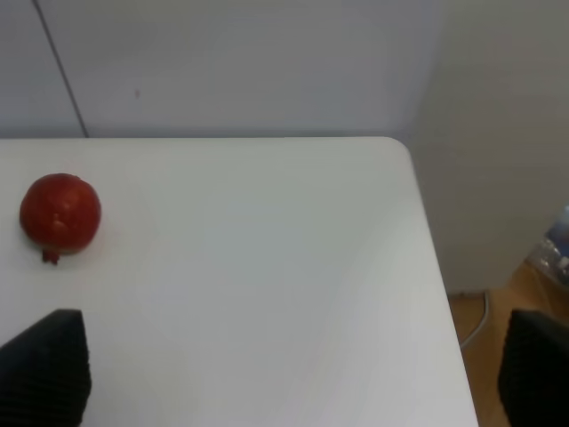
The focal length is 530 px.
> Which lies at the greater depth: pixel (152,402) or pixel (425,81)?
pixel (425,81)
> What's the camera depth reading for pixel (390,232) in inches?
21.6in
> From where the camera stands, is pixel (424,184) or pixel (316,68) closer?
pixel (316,68)
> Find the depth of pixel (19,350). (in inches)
3.8in
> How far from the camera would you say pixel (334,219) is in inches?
22.0in
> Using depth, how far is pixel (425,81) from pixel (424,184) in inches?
10.1in
